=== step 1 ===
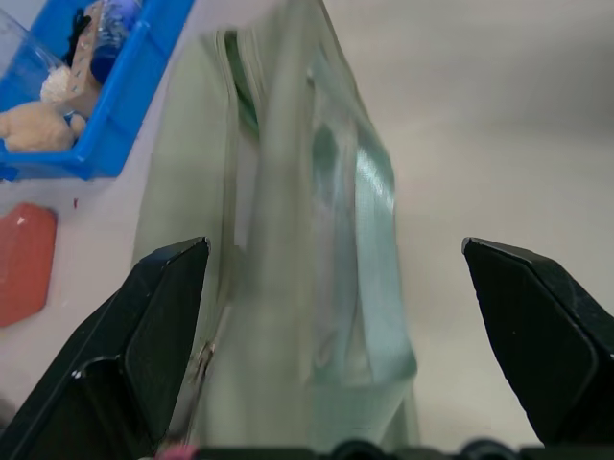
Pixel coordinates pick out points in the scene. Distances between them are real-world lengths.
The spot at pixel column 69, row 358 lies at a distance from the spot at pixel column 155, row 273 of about 0.021 metres.
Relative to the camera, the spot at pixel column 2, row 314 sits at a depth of 0.356 metres.
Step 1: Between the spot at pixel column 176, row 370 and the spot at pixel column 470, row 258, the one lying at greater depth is the spot at pixel column 470, row 258.
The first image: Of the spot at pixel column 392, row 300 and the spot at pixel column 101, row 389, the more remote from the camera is the spot at pixel column 392, row 300.
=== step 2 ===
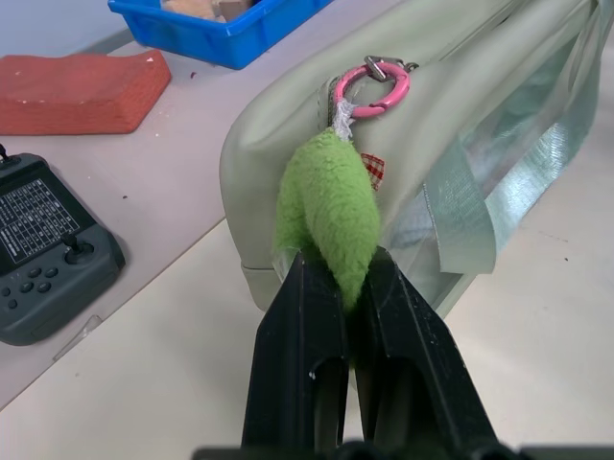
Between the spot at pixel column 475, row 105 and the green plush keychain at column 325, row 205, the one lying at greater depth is the spot at pixel column 475, row 105.
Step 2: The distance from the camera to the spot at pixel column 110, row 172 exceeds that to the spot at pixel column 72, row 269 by 0.119 metres.
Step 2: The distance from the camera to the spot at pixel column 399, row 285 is 0.070 metres.
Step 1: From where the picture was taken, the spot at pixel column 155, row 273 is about 0.074 metres away.
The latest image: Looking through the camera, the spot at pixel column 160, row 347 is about 0.244 metres away.
